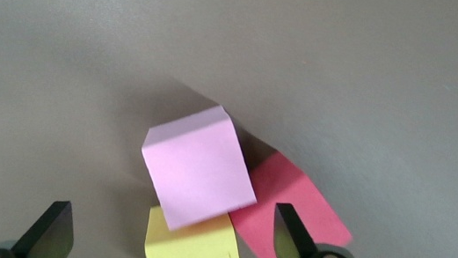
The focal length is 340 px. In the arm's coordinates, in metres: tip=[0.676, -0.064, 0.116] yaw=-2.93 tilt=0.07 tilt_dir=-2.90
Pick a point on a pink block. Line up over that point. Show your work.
Pink block: pixel (194, 161)
Where the gripper would land: (172, 179)
Gap right in the image ≈ 0.015 m
Gap up in the image ≈ 0.012 m
Image right, in the arm's axes = (cos(yaw), sin(yaw)) = (cos(-2.93), sin(-2.93)) = (-0.978, -0.210)
Image up, in the arm's axes = (-sin(yaw), cos(yaw)) = (0.210, -0.978)
Move = gap right * image right + gap up * image up = 0.015 * (-0.978, -0.210) + 0.012 * (0.210, -0.978) = (-0.012, -0.015) m
New position = tip + move = (0.676, -0.064) + (-0.012, -0.015) = (0.664, -0.079) m
Length of the move = sqrt((-0.012)^2 + (-0.015)^2) = 0.019 m
Lined up before moving (within 0.02 m)? 0.019 < 0.02, so yes
